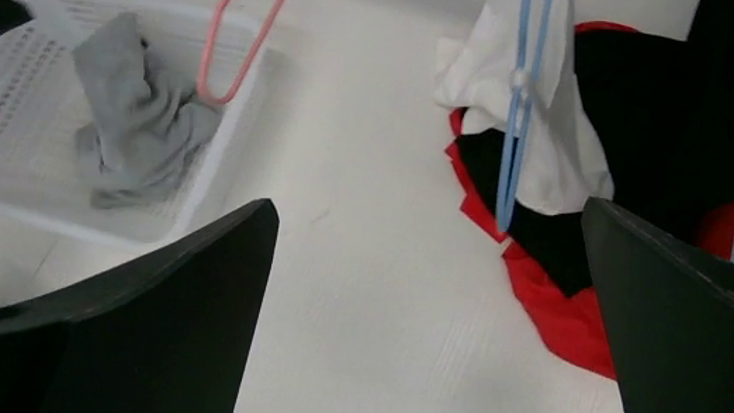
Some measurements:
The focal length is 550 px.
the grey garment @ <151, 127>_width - 0.183 meters.
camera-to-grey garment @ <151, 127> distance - 0.581 meters.
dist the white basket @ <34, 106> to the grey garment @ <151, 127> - 0.221 meters.
